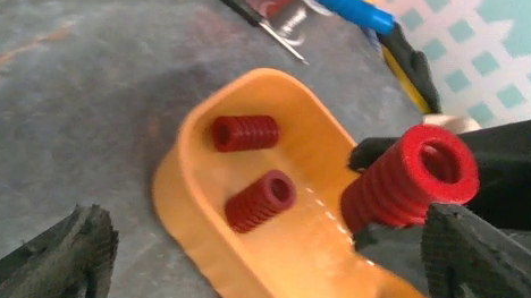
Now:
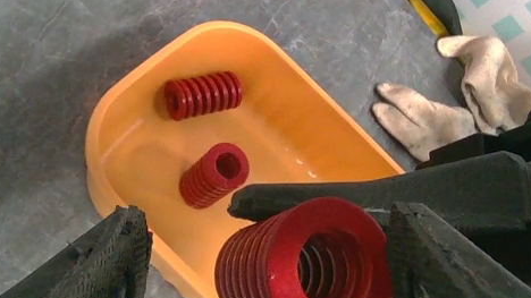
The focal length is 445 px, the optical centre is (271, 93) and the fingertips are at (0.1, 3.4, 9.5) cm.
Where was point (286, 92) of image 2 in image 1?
[315, 139]
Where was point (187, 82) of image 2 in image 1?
[238, 119]
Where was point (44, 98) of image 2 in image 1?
[114, 117]
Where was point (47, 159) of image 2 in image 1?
[116, 171]
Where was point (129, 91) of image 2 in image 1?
[201, 118]
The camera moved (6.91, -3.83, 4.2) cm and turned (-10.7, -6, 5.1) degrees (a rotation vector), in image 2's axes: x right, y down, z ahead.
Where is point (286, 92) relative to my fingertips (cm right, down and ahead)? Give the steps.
Match in image 1: (315, 139)
Lens distortion: small
With the camera's turn undone = (315, 139) rotated by (10.7, 6, -5.1) degrees = (363, 49)
Parallax in x = 363 - 286 = 77 px
Pixels from centre = 363 - 271 = 92 px
Depth = (focal length × move right - pixels from centre × move ahead) / parallax = (445 × 6.91 - 92 × 4.2) / 77 = (3074.95 - 386.4) / 77 = 2688.55 / 77 = 34.9 cm
Right of the camera = (x - centre x) × depth / focal length = (286 - 271) × 34.9 / 445 = 1.2 cm
Down from the camera = (y - centre y) × depth / focal length = (92 - 93) × 34.9 / 445 = -0.1 cm
From the fingertips = (right, down, depth) - fingertips = (1.2, -0.1, 34.9) - (0.1, 3.4, 9.5) = (1.1, -3.5, 25.4) cm
Between the fingers? no
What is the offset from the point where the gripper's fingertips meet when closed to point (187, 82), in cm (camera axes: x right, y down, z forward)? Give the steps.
Match in image 1: (238, 119)
Lens distortion: small
With the camera's turn undone = (238, 119) rotated by (10.7, 6, -5.1) degrees = (283, 36)
Parallax in x = 283 - 187 = 96 px
Pixels from centre = 283 - 271 = 12 px
Depth = (focal length × move right - pixels from centre × move ahead) / parallax = (445 × 6.91 - 12 × 4.2) / 96 = (3074.95 - 50.4) / 96 = 3024.55 / 96 = 31.5 cm
Right of the camera = (x - centre x) × depth / focal length = (187 - 271) × 31.5 / 445 = -5.9 cm
Down from the camera = (y - centre y) × depth / focal length = (82 - 93) × 31.5 / 445 = -0.8 cm
From the fingertips = (right, down, depth) - fingertips = (-5.9, -0.8, 31.5) - (0.1, 3.4, 9.5) = (-6.0, -4.2, 22.0) cm
Between the fingers? no
